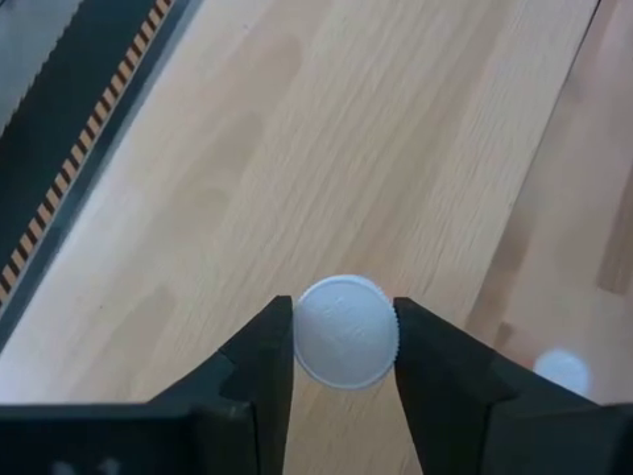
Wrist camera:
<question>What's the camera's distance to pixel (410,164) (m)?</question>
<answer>0.179 meters</answer>
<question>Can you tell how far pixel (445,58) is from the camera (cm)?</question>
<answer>19.0 centimeters</answer>
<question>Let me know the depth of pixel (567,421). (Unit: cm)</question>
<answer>4.5 centimeters</answer>
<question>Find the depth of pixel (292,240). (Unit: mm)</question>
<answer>184 millimeters</answer>
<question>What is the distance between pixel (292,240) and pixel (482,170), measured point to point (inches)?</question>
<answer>3.2 inches</answer>
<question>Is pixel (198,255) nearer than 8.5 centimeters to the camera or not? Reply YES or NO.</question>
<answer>NO</answer>
